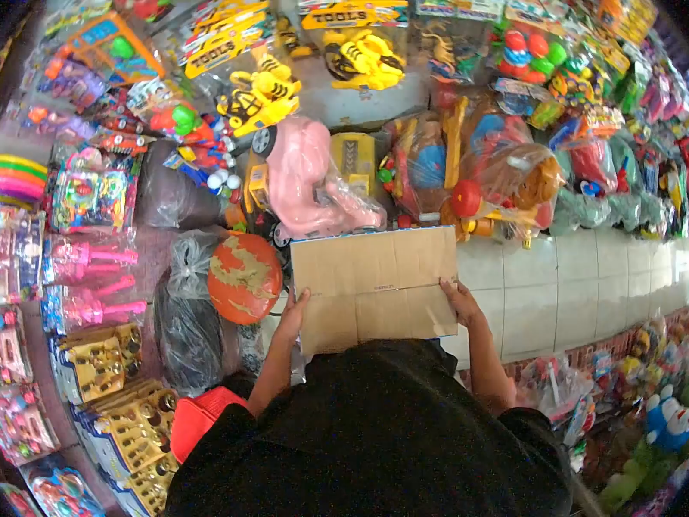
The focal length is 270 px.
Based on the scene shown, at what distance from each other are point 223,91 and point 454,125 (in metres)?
0.87

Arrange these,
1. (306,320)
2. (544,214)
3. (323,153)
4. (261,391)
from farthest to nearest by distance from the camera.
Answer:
(323,153) → (544,214) → (306,320) → (261,391)

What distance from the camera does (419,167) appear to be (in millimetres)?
1081

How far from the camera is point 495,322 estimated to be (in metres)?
1.29

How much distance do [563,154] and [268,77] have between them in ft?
4.49

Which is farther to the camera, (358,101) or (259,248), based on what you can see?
(358,101)

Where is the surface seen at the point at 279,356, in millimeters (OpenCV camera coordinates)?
(-134, 202, 509)

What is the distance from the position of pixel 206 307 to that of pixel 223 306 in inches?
14.83

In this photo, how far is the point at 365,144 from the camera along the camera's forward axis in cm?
109.1

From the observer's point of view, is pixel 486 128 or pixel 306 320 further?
pixel 486 128

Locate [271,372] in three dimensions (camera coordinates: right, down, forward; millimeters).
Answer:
(-147, 229, 484)

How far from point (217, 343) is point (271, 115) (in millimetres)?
1168

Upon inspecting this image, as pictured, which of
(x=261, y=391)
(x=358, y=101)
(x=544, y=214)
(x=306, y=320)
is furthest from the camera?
(x=358, y=101)

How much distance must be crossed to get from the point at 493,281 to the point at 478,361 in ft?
3.19

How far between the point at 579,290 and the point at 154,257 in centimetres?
248.5

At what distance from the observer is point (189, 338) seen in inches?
43.34

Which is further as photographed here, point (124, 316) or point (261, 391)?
point (124, 316)

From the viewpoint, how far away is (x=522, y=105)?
67.7 cm

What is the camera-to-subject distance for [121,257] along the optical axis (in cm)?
72.6

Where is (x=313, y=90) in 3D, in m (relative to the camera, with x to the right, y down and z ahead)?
(-0.146, -0.807, 1.082)

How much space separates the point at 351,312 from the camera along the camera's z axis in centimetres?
58.2

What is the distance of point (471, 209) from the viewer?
2.597 feet

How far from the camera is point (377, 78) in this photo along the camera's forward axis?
1.795 feet
